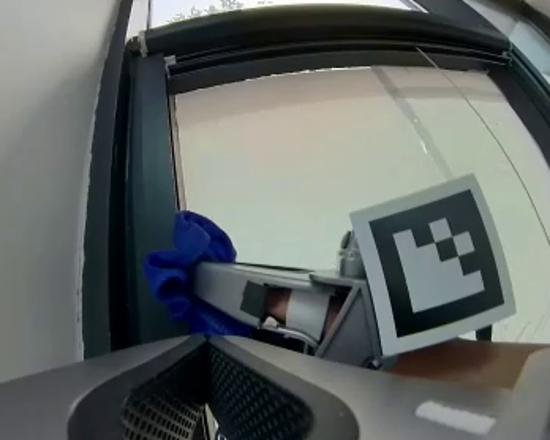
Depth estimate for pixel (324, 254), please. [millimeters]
~297 millimeters
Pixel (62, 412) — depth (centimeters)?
~3.4 centimeters
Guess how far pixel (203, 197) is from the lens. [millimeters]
~307 millimeters
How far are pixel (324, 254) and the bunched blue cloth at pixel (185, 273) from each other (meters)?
~0.188 meters
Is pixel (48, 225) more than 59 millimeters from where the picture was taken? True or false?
True
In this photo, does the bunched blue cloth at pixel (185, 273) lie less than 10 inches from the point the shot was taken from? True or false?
True
